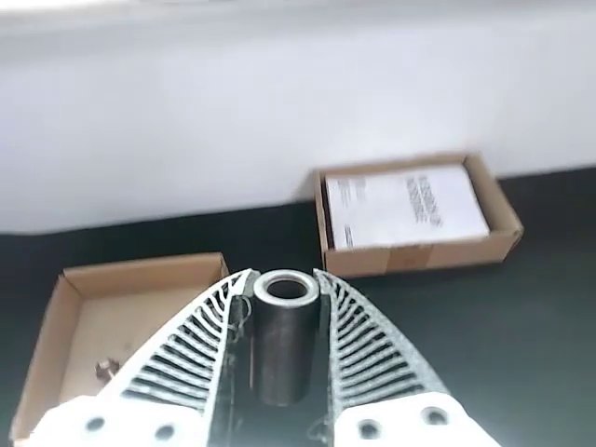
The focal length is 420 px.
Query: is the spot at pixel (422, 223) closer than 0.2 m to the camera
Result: Nope.
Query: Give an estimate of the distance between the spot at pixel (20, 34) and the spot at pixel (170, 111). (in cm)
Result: ~12.6 cm.
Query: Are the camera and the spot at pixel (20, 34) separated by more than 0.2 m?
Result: Yep.
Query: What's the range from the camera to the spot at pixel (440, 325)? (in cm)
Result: ~40.4 cm.
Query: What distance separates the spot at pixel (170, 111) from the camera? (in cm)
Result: ~39.9 cm.
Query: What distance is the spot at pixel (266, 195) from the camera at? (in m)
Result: ~0.503 m.
